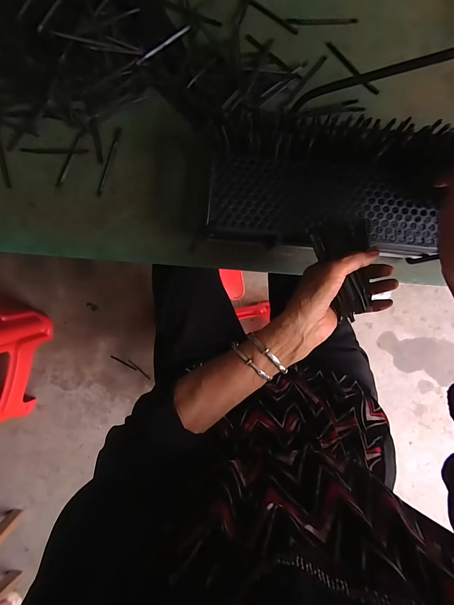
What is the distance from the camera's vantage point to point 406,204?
360 mm

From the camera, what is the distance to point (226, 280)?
1.02 m

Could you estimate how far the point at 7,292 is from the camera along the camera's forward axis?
103.2cm

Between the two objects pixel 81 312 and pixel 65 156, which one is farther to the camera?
pixel 81 312

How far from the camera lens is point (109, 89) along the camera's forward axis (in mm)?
430

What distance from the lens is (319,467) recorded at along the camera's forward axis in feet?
0.90

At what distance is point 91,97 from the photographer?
430mm

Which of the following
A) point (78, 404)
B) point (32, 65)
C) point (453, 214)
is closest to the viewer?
point (453, 214)

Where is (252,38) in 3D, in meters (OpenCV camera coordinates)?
(0.038, -0.397, 0.432)

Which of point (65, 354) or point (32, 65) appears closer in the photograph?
point (32, 65)

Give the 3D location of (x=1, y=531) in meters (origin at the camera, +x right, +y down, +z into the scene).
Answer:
(-0.786, 0.796, 1.001)

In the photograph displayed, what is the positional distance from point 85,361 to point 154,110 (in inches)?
35.15

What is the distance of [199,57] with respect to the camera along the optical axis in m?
0.42

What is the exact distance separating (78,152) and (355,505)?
0.55 m

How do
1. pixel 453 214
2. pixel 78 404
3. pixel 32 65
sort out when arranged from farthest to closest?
pixel 78 404 → pixel 32 65 → pixel 453 214

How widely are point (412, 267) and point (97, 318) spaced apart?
98.9 centimetres

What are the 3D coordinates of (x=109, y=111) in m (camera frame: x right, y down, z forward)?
(-0.177, -0.288, 0.434)

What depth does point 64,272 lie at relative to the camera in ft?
3.37

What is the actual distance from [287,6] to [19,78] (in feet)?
1.35

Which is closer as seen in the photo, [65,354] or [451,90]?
[451,90]

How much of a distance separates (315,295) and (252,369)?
0.10m

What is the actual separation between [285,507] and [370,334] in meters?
0.96

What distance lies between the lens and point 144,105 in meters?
0.43
